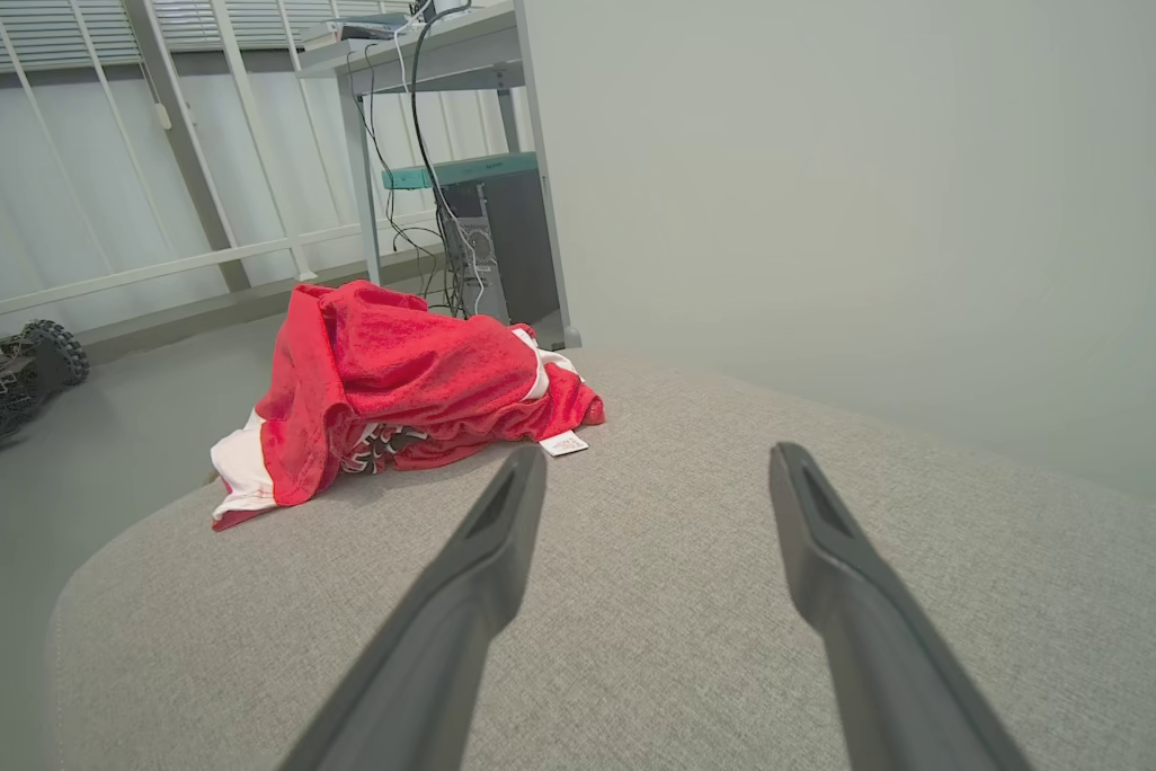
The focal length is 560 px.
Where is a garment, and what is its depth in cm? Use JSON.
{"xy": [402, 377], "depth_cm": 34.1}
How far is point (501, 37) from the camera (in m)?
0.914
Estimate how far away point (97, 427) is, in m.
1.454
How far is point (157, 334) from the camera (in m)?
1.853
